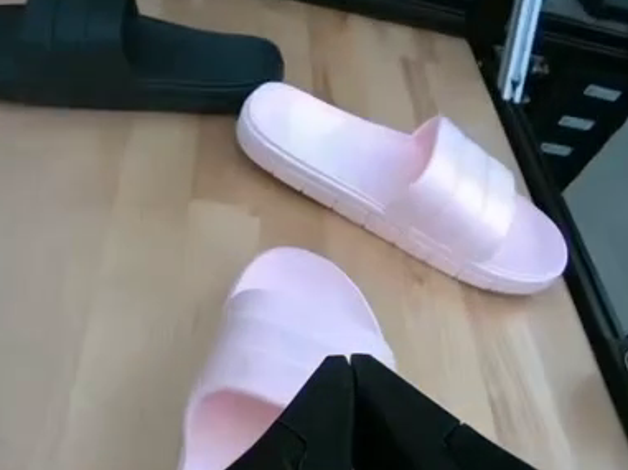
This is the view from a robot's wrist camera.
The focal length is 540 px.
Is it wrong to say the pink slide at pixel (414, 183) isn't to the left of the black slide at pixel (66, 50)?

no

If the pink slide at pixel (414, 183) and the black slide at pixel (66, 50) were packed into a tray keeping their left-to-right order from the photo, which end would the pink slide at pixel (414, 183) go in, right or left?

right

